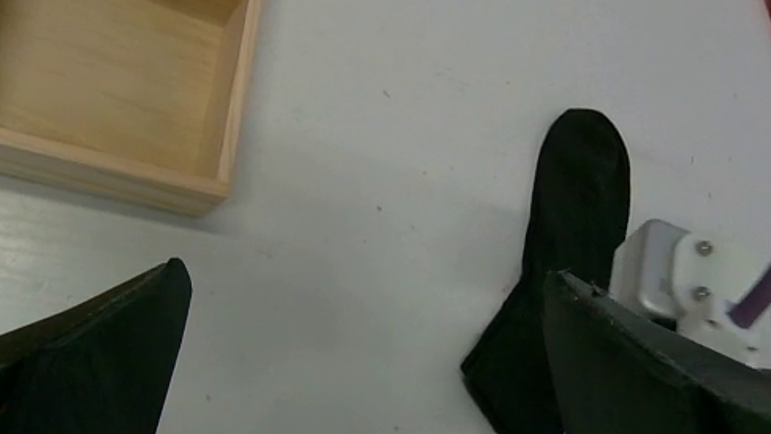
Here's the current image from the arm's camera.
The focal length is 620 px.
Determine the left-right offset of the wooden tray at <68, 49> from the fingertips. Use m.
Answer: left 0.152 m
How much further along its pointing direction must the tool tip go to reach the level of the wooden tray in m?
Answer: approx. 0.166 m
What forward advance puts the fingertips level with the sock at <578, 213> in m?
Answer: approx. 0.198 m
